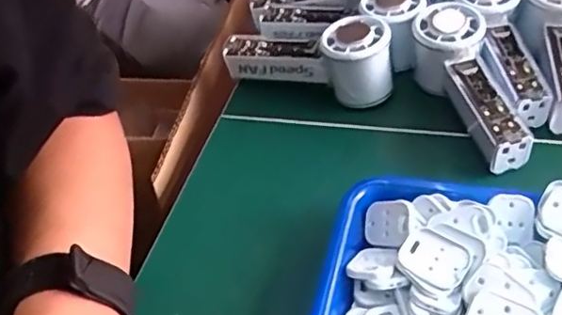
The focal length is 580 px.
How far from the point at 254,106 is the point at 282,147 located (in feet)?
0.154

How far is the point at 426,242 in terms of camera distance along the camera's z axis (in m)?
0.342

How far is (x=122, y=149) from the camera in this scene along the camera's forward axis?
380mm

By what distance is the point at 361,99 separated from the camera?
0.488 metres

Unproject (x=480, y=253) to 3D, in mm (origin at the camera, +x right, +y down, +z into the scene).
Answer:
(117, 56, 328)

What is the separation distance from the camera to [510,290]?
1.016ft

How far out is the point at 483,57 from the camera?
46.6 cm

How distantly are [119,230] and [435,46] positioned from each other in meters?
0.279

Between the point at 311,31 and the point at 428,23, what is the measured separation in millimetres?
108

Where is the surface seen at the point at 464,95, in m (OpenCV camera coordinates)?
(0.142, -0.048, 0.438)

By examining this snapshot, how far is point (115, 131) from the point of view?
1.252 ft

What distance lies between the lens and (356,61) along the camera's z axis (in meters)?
0.457

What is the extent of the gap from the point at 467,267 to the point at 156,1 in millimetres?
721

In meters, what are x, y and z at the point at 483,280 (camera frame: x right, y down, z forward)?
(0.114, 0.069, 0.316)

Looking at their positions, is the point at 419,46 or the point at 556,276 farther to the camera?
the point at 419,46

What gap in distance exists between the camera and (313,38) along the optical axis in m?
0.517

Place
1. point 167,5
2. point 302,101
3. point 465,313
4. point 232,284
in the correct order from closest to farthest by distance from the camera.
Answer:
point 465,313
point 232,284
point 302,101
point 167,5

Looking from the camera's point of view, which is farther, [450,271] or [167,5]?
[167,5]

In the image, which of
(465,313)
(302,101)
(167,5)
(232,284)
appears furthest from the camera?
(167,5)

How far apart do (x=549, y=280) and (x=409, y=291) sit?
7.9 cm

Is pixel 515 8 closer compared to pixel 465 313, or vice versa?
pixel 465 313

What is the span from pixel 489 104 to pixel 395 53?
12.5cm

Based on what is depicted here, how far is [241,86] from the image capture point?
0.539 m
